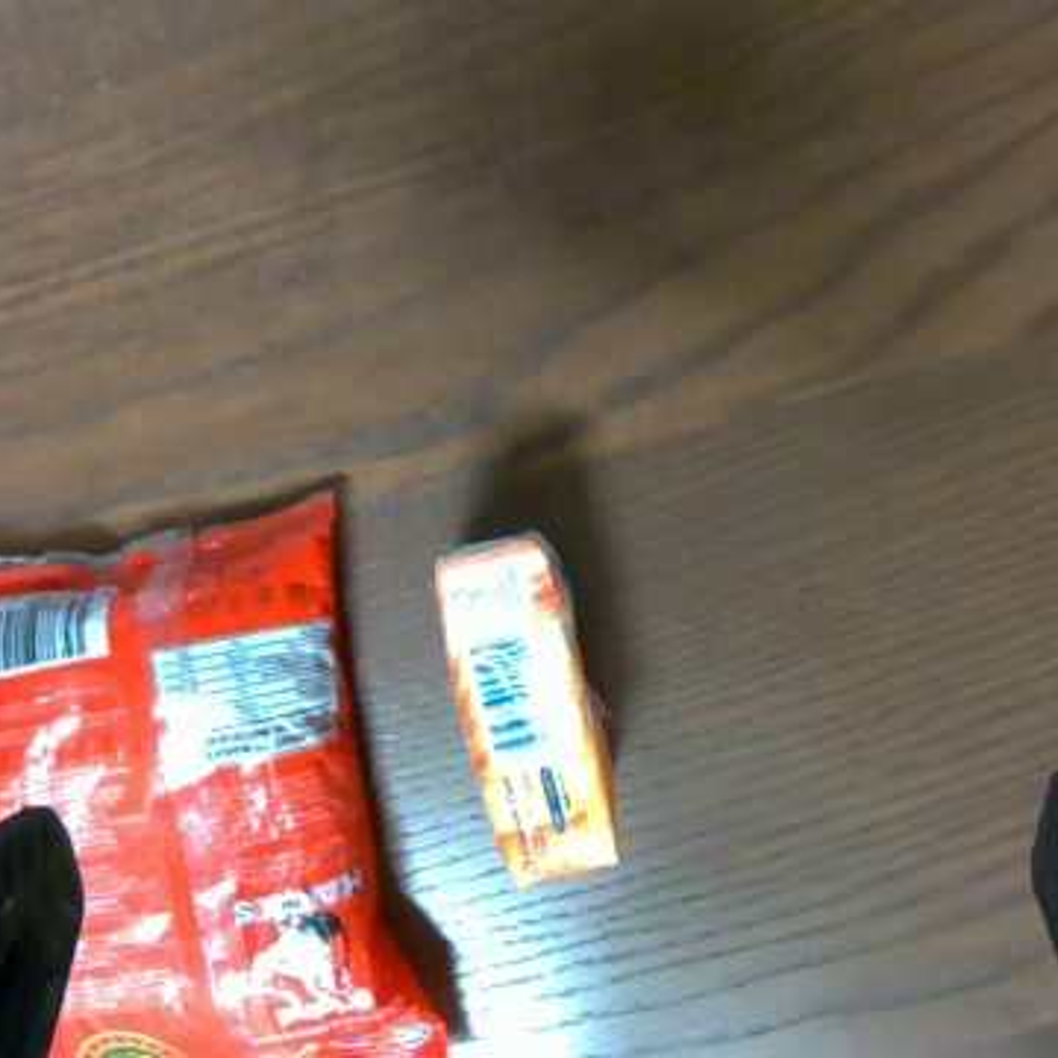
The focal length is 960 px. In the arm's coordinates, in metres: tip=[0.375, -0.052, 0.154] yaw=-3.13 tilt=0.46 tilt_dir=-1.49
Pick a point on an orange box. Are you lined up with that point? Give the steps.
Orange box: at (530, 715)
Spot straight below the gripper: (553, 701)
Offset right in the picture ≈ -0.005 m
Offset up in the picture ≈ -0.003 m
Picture right, in the arm's axes = (cos(yaw), sin(yaw)) = (cos(-3.13), sin(-3.13)) = (-1.000, -0.012)
Picture up, in the arm's axes = (-sin(yaw), cos(yaw)) = (0.012, -1.000)
Move = offset right · picture right + offset up · picture up = -0.005 · (-1.000, -0.012) + (-0.003) · (0.012, -1.000) = (0.005, 0.003) m
New position = tip + move = (0.375, -0.052) + (0.005, 0.003) = (0.380, -0.049) m
Length of the move = √(0.005² + 0.003²) = 0.006 m
Lined up (within 0.02 m)? 0.006 < 0.02, so yes
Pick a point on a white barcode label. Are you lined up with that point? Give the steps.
White barcode label: at (27, 633)
Spot straight below the gripper: (553, 701)
Offset right in the picture ≈ -0.131 m
Offset up in the picture ≈ 0.012 m
Picture right, in the arm's axes = (cos(yaw), sin(yaw)) = (cos(-3.13), sin(-3.13)) = (-1.000, -0.012)
Picture up, in the arm's axes = (-sin(yaw), cos(yaw)) = (0.012, -1.000)
Move = offset right · picture right + offset up · picture up = -0.131 · (-1.000, -0.012) + 0.012 · (0.012, -1.000) = (0.131, -0.010) m
New position = tip + move = (0.375, -0.052) + (0.131, -0.010) = (0.506, -0.062) m
Length of the move = √(0.131² + (-0.010)²) = 0.131 m
Lined up (within 0.02 m)? 0.131 ≥ 0.02, so no
